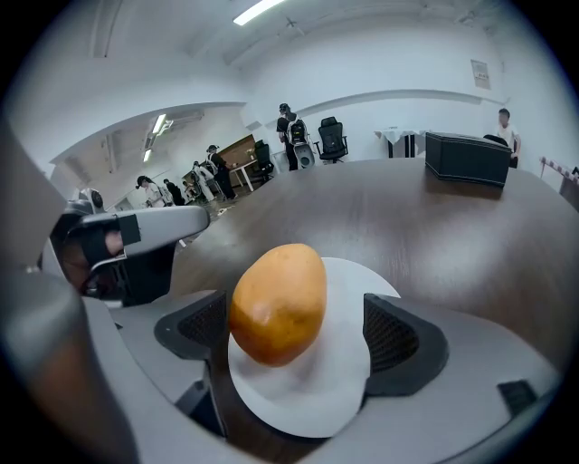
What is the depth value of the surface at column 284, row 202? 351 millimeters
Between the surface at column 400, row 283 and the surface at column 362, row 174, which is further from where the shot was taken? the surface at column 362, row 174
How far is the surface at column 266, row 145 from where the picture was taken? 3176 millimeters
